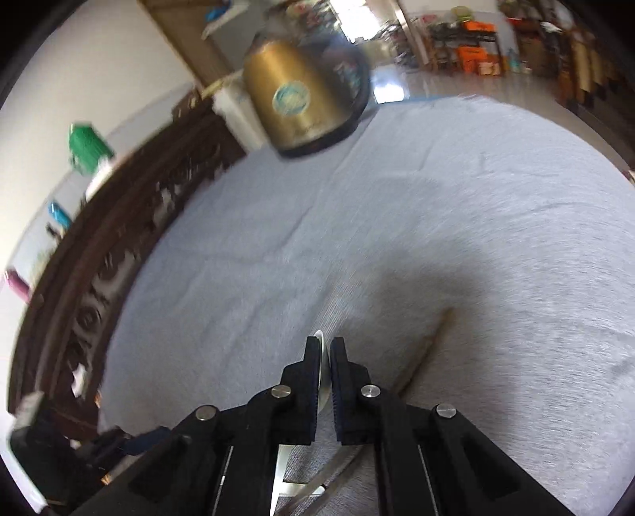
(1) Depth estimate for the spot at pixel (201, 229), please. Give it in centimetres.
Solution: ~33.0 centimeters
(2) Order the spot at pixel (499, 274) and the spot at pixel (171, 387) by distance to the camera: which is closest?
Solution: the spot at pixel (499, 274)
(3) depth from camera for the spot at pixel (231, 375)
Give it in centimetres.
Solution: ~16.0 centimeters
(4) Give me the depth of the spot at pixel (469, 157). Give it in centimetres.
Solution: ~18.3 centimeters
